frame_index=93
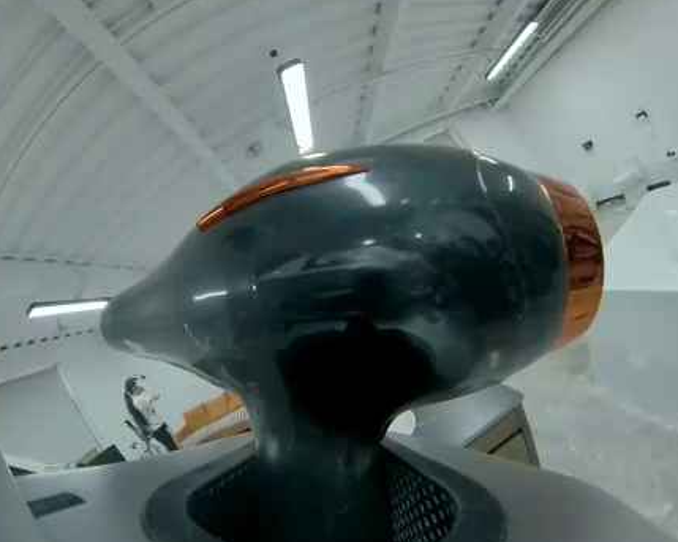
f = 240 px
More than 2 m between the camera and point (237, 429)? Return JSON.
{"estimate": true}

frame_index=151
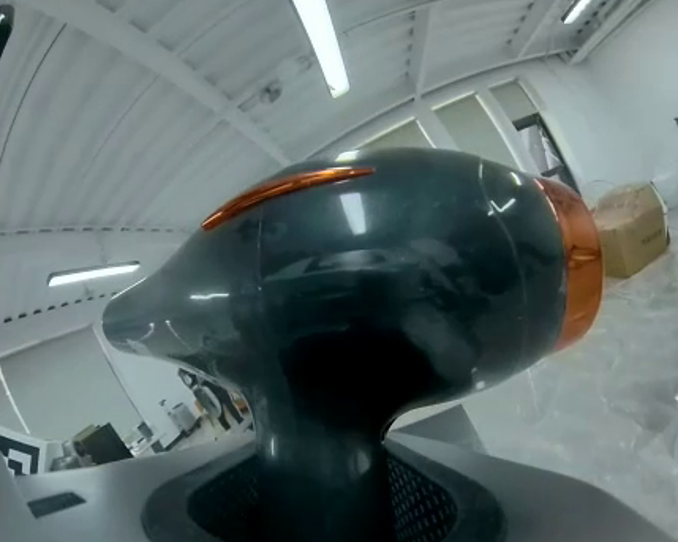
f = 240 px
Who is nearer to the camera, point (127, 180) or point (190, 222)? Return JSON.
{"estimate": "point (127, 180)"}

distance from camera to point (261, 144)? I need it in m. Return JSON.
{"estimate_m": 2.37}

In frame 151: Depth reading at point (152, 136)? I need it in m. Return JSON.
{"estimate_m": 1.55}

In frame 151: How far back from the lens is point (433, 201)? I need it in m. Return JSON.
{"estimate_m": 0.07}

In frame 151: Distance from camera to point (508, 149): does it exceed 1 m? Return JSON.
{"estimate": true}

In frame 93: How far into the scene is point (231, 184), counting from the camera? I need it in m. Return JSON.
{"estimate_m": 2.55}

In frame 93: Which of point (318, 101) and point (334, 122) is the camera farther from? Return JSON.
{"estimate": "point (334, 122)"}

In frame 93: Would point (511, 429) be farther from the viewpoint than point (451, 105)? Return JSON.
{"estimate": false}

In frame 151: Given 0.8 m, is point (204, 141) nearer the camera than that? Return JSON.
{"estimate": false}

